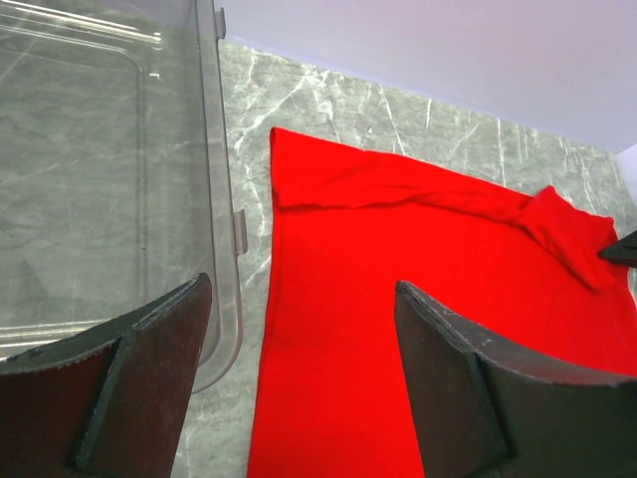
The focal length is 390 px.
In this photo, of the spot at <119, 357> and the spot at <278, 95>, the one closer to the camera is the spot at <119, 357>.
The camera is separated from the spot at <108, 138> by 37.3 centimetres.
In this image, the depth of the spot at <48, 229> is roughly 32.2 centimetres.
